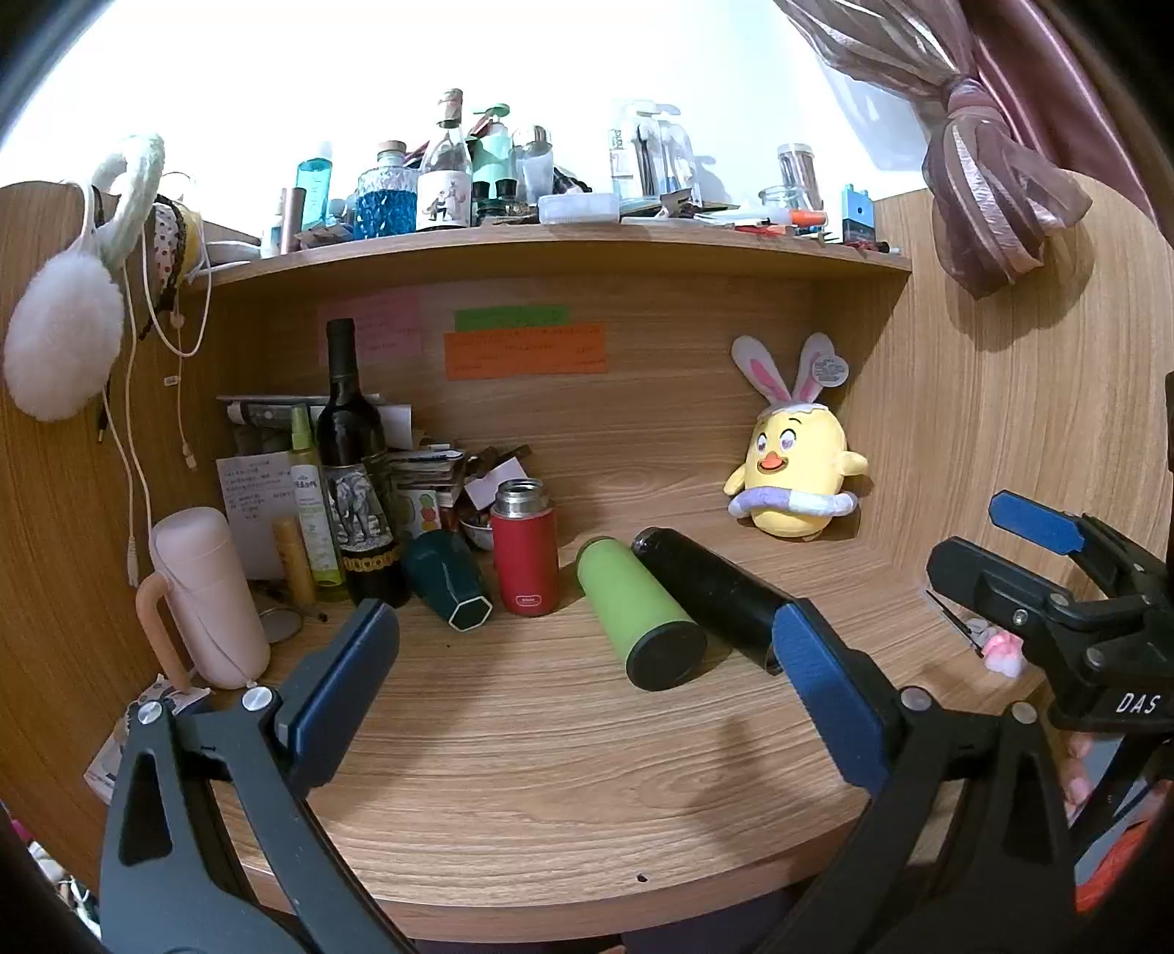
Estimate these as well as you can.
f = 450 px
Sliding the wine bottle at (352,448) over to the green cup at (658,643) would move it in the image in this vertical direction: down.
In the photo, the yellow plush chick appears, relative to the red flask, more to the right.
To reach the yellow plush chick, the wine bottle would have to move horizontally in the image, toward the right.
The green cup is placed, relative to the wine bottle, to the right in this shot.
toward the green cup, the camera-relative depth direction for the yellow plush chick: closer
